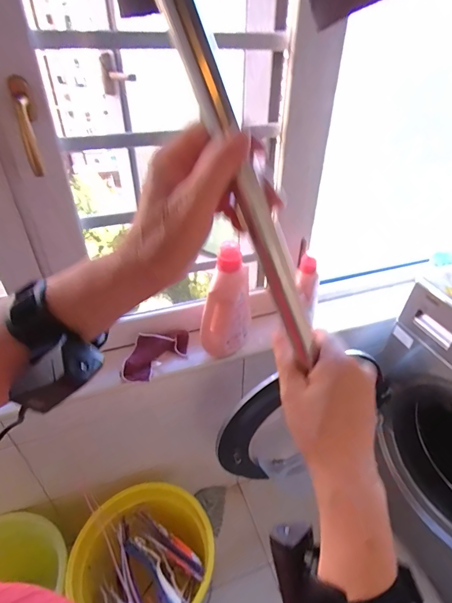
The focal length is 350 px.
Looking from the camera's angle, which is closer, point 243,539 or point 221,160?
point 221,160

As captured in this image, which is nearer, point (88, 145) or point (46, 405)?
point (46, 405)

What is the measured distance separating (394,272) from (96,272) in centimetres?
114.3

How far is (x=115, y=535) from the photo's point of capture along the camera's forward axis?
3.269 feet

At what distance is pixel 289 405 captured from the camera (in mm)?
274

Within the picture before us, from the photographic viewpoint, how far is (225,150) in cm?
21.2

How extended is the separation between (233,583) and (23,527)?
0.689 m

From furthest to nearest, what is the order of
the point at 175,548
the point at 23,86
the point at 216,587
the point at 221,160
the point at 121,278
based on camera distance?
the point at 216,587 → the point at 175,548 → the point at 23,86 → the point at 121,278 → the point at 221,160

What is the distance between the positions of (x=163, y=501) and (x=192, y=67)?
105.5 cm

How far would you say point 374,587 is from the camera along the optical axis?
0.719 feet

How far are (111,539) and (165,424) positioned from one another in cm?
33.7

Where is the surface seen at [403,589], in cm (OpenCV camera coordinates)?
(11.6, 18.8, 23.1)

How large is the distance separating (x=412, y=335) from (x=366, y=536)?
77.3 cm

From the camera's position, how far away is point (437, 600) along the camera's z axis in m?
1.016

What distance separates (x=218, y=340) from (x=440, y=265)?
2.595ft

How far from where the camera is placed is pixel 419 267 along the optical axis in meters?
1.172

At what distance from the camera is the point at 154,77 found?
3.487 ft

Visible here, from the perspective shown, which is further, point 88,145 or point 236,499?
point 236,499

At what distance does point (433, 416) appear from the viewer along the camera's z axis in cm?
114.2

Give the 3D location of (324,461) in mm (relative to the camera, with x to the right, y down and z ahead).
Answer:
(69, 112, 247)

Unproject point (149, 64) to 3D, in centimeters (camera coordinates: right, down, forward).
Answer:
(-21.7, -67.1, 100.2)

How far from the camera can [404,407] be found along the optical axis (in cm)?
105.8

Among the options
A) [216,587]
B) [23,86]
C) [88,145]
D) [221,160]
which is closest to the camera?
[221,160]
